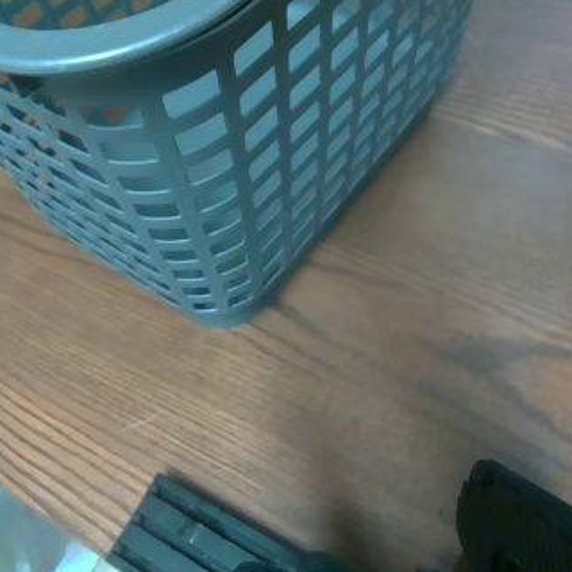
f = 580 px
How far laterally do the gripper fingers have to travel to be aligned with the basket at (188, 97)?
Left: 10 mm
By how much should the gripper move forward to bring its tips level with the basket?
172 mm
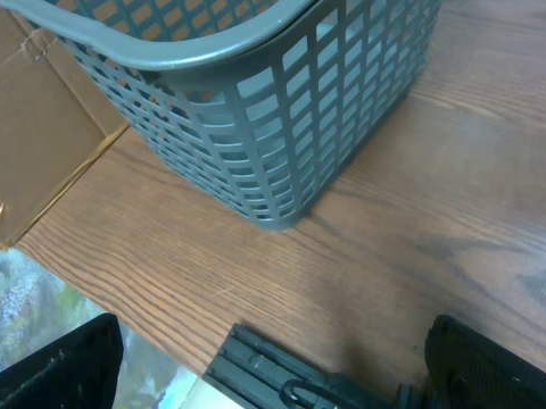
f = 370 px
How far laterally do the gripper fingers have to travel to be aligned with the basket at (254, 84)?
Left: 10 mm
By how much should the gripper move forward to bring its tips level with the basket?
172 mm
